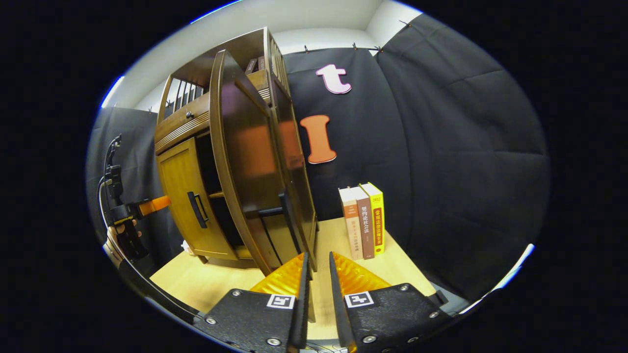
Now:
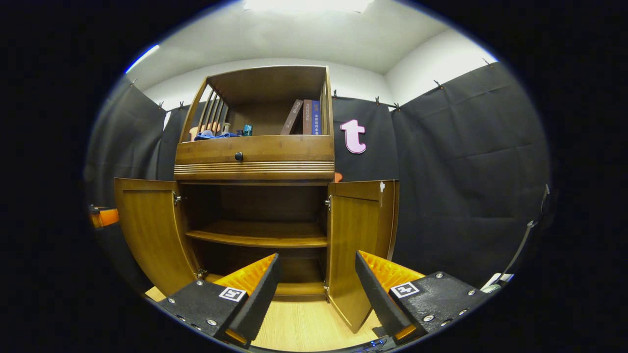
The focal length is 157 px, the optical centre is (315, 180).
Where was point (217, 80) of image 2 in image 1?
[180, 72]
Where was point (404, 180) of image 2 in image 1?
[407, 116]
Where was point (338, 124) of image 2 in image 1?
[313, 71]
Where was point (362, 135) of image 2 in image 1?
[344, 76]
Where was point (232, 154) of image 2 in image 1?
[186, 116]
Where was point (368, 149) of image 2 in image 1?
[354, 88]
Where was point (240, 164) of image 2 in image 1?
[192, 121]
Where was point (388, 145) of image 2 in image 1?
[377, 82]
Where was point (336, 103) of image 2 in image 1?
[308, 55]
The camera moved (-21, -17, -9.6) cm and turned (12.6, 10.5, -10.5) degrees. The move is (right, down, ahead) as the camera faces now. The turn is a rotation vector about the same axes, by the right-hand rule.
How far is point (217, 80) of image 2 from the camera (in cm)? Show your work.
Same point in image 1: (180, 72)
Lens distortion: too large to triangulate
Estimated depth ~ 49.4 cm
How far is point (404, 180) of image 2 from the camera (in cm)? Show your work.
Same point in image 1: (407, 116)
Lens distortion: too large to triangulate
Estimated depth ~ 110.8 cm
